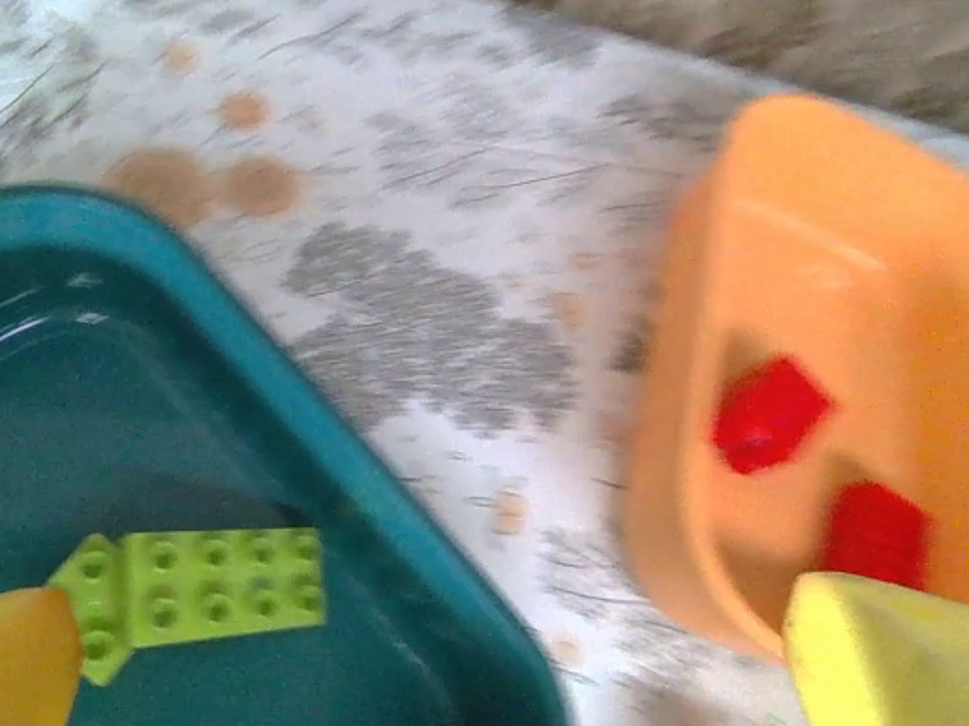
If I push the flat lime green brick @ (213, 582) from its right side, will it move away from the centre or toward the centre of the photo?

Away from the centre.

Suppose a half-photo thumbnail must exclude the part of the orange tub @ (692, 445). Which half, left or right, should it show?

Left.

